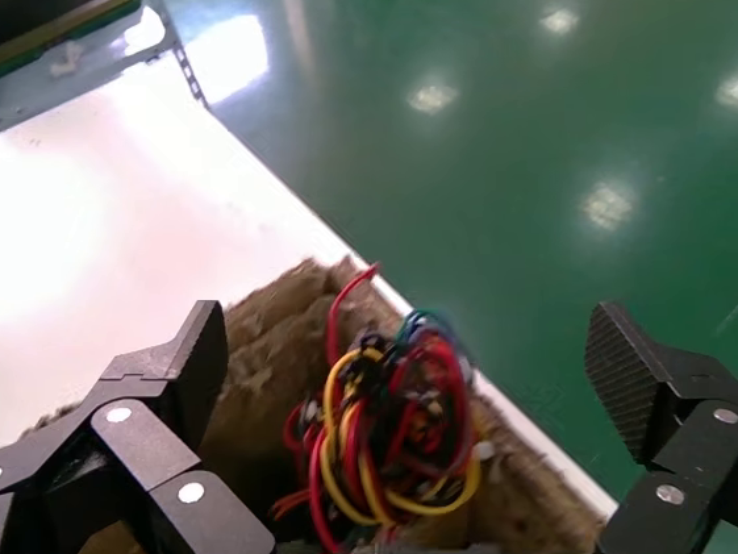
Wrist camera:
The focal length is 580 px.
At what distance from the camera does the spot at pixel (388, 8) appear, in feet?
7.3
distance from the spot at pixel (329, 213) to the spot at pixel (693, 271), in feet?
3.0
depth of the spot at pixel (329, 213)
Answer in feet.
5.2
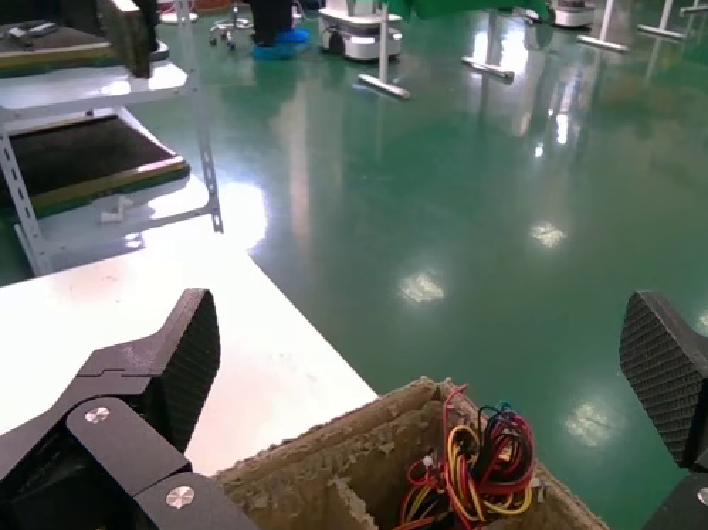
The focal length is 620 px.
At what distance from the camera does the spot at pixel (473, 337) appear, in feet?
6.3
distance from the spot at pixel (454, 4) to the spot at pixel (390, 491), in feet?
11.9
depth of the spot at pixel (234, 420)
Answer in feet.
2.5
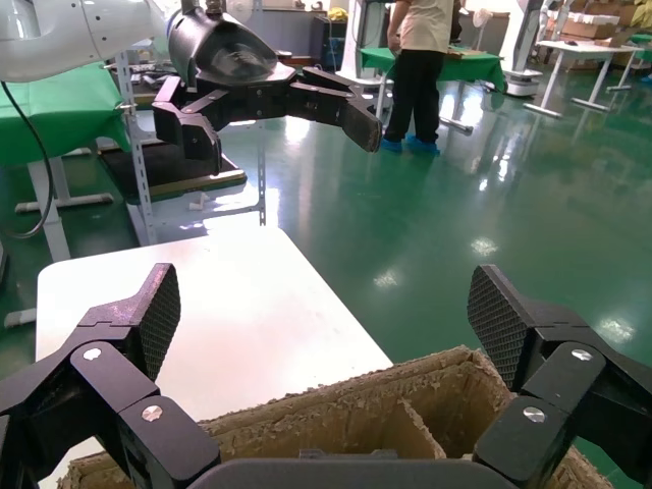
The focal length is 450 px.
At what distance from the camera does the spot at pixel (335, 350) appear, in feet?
2.8
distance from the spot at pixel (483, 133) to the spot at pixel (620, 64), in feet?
12.9
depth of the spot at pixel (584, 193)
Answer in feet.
10.6
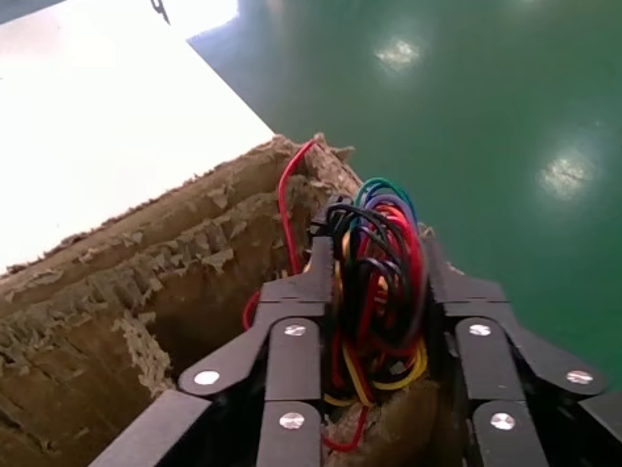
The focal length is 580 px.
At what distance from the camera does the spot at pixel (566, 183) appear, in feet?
4.6
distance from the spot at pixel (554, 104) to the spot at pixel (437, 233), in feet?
1.9
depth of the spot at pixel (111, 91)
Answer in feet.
2.3
